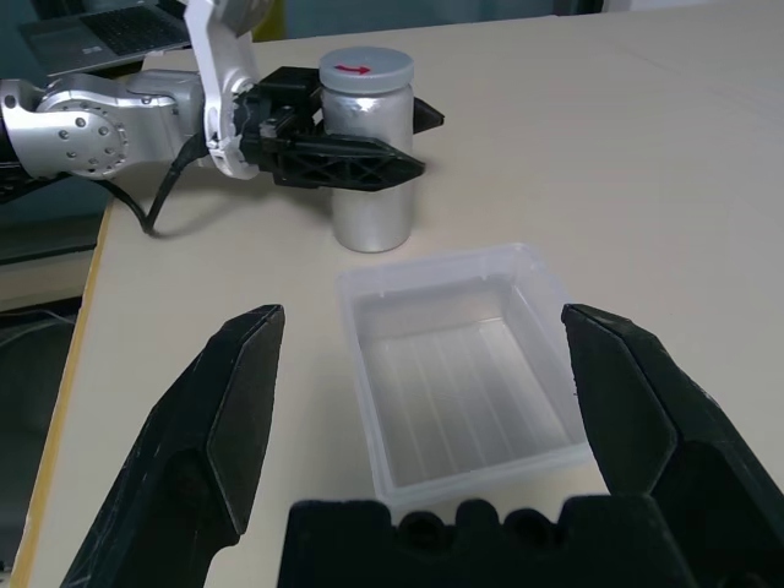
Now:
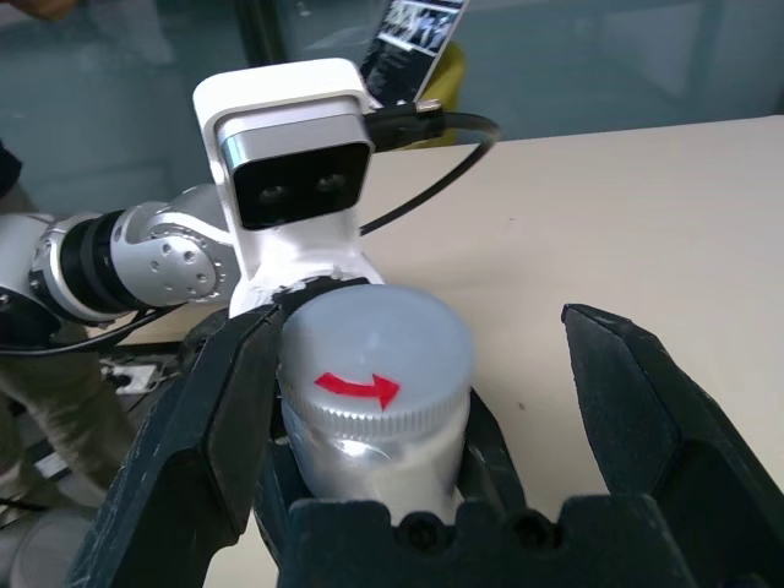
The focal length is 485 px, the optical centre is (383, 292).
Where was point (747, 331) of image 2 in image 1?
[553, 148]
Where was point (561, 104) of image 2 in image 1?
[376, 27]
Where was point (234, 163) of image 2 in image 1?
out of view
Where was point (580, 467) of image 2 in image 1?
[456, 238]
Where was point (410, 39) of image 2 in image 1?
out of view
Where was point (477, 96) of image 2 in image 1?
[295, 16]
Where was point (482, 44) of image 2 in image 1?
out of view
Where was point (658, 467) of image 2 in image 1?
on the gripper
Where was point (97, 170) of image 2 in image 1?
out of view
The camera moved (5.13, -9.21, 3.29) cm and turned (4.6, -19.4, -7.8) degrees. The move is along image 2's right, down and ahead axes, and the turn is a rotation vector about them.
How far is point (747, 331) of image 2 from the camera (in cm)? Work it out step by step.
In image 1: (553, 148)
Lens distortion: small
Without the rotation = (553, 148) rotated by (-4.6, 19.4, 7.8) degrees = (786, 205)
Disparity in y = 205 - 331 = -126 px
Pixels from centre = 205 - 292 = -87 px
Depth = (focal length * move down - pixels from centre * move ahead) / disparity = (485 * (-9.21) - (-87) * 3.29) / (-126) = (-4466.85 - (-286.23)) / (-126) = -4180.62 / (-126) = 33.2 cm
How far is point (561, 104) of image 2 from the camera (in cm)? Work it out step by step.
In image 1: (376, 27)
Lens distortion: small
Without the rotation = (376, 27) rotated by (-4.6, 19.4, 7.8) degrees = (578, 73)
Disparity in y = 73 - 104 = -31 px
Pixels from centre = 73 - 292 = -219 px
Depth = (focal length * move down - pixels from centre * move ahead) / disparity = (485 * (-9.21) - (-219) * 3.29) / (-31) = (-4466.85 - (-720.51)) / (-31) = -3746.34 / (-31) = 120.8 cm
